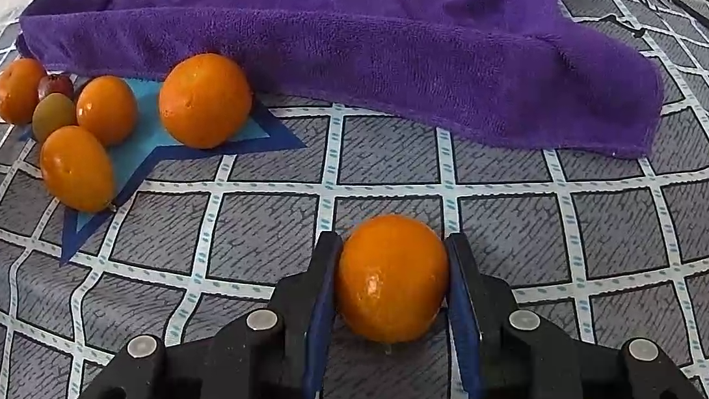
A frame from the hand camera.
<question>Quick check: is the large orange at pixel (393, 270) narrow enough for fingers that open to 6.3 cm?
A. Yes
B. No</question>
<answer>A. Yes</answer>
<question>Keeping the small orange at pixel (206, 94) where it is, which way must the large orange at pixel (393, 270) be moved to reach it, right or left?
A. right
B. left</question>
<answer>B. left</answer>
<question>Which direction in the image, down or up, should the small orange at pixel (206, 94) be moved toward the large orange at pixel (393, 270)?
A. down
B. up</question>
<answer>A. down</answer>
